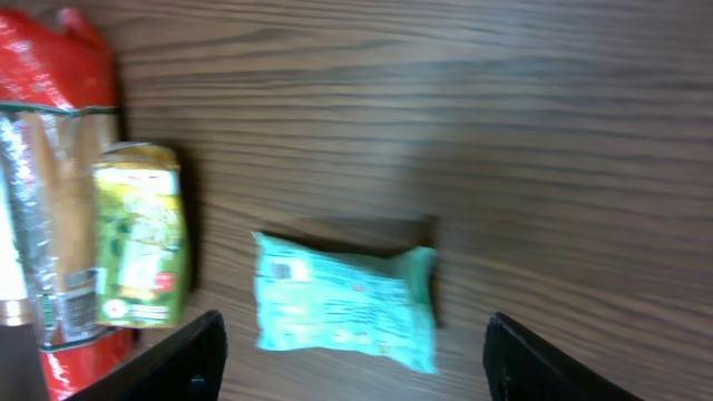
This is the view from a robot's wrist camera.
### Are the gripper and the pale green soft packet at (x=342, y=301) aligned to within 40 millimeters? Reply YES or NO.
NO.

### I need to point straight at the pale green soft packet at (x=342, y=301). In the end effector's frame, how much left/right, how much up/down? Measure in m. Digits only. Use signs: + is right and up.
(-0.008, -0.088)

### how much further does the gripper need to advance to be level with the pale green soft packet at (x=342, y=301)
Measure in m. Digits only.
0.115

